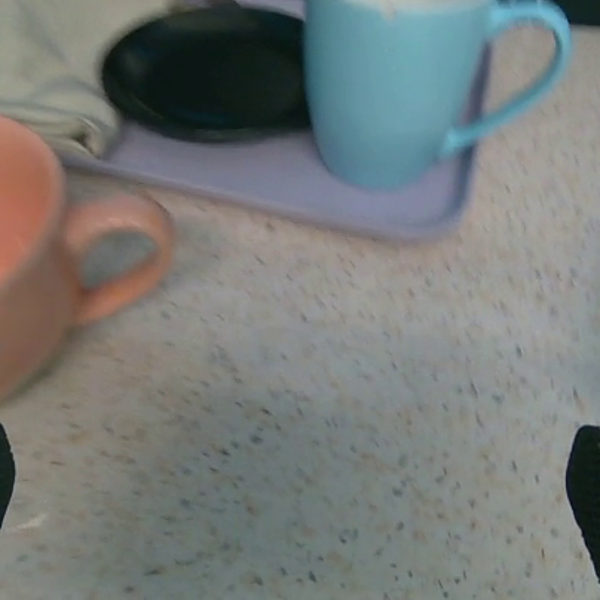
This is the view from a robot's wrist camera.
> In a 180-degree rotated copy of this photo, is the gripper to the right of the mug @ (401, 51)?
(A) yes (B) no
(A) yes
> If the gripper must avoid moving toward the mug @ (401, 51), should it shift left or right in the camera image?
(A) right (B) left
(B) left
